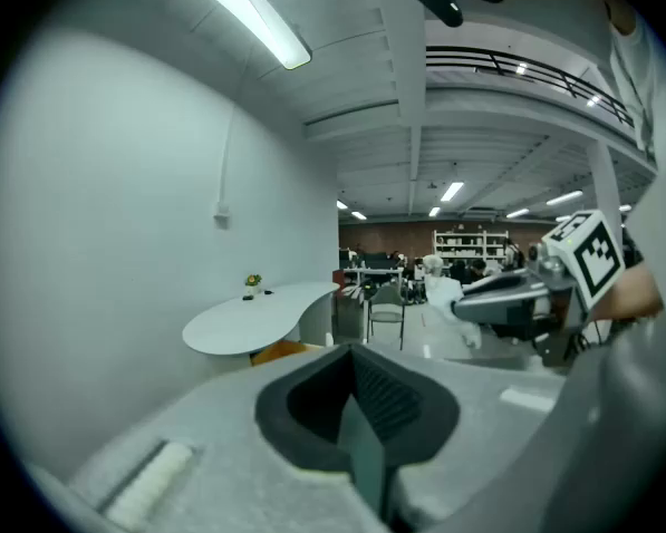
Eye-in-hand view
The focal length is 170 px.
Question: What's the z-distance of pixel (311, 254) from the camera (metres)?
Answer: Depth: 1.88 metres.

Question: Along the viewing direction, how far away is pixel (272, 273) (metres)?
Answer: Pixel (272, 273) sits about 1.35 metres away.

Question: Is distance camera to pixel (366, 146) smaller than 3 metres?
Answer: Yes.

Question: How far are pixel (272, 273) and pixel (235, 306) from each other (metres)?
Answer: Straight line: 0.51 metres.

